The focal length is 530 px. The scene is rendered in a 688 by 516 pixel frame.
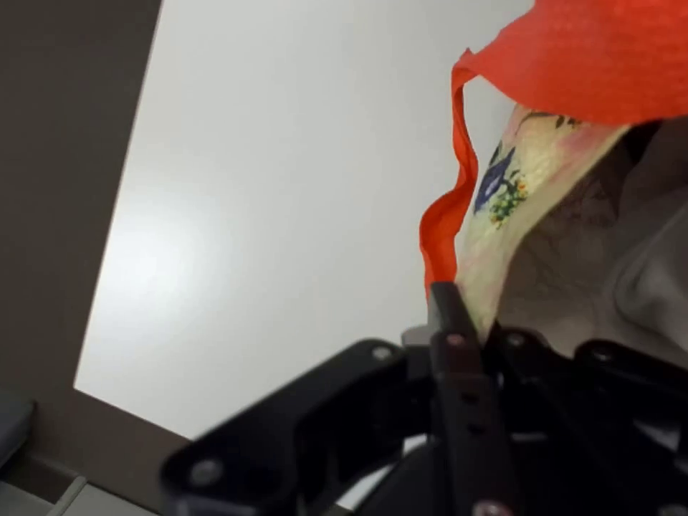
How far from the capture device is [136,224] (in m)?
0.530

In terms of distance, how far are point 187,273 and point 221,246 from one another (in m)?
0.055

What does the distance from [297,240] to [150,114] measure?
0.171 metres

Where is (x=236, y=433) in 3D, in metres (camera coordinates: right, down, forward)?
(-0.020, 0.032, 0.096)

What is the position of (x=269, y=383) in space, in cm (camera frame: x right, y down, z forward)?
(-8.1, 13.6, 57.1)

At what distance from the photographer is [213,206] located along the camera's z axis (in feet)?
1.605

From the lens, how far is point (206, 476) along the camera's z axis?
85 millimetres

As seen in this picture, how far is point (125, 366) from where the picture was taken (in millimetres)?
612

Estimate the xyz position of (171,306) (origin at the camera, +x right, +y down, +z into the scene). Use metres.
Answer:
(-0.182, 0.051, 0.559)

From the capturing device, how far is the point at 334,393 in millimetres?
105

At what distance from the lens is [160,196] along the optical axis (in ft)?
1.659

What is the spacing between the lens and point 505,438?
8.6cm

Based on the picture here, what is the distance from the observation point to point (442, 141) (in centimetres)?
41.2

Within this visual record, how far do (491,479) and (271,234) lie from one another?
425 mm

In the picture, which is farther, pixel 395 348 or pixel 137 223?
pixel 137 223

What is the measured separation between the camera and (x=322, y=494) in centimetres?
10.4

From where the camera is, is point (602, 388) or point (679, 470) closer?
point (679, 470)

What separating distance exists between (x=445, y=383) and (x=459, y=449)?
2.0 cm

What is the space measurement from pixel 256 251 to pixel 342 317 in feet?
0.340

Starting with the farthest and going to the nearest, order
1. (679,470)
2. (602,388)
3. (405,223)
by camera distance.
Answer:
(405,223) → (602,388) → (679,470)

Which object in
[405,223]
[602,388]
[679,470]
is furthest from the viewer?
[405,223]

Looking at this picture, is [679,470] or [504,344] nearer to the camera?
[679,470]

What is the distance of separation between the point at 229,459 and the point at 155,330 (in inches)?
20.74
